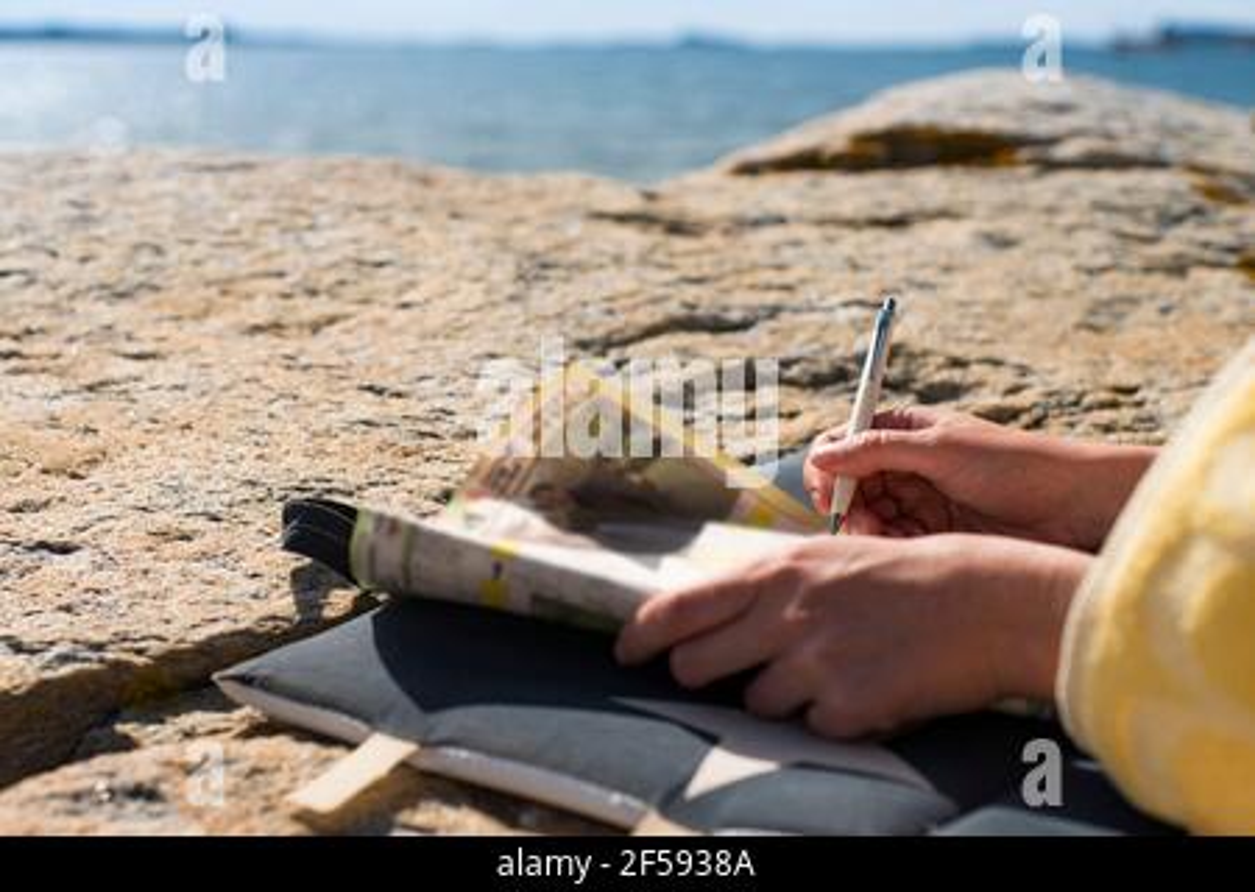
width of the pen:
0.01 m
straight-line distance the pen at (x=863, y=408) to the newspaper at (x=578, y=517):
0.20 m
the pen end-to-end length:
0.14 m
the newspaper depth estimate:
1.33 m
